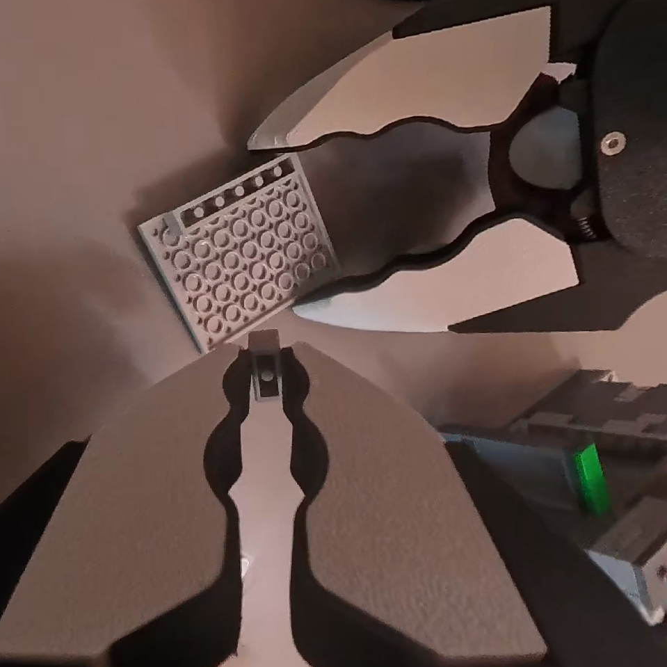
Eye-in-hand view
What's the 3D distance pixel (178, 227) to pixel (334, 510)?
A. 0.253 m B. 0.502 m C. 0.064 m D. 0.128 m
D
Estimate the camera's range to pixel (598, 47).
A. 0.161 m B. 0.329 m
A
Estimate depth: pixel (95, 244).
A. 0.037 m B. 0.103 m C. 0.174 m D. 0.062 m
C
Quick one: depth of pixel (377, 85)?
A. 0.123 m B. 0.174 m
B
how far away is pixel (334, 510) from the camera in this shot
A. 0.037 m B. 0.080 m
B
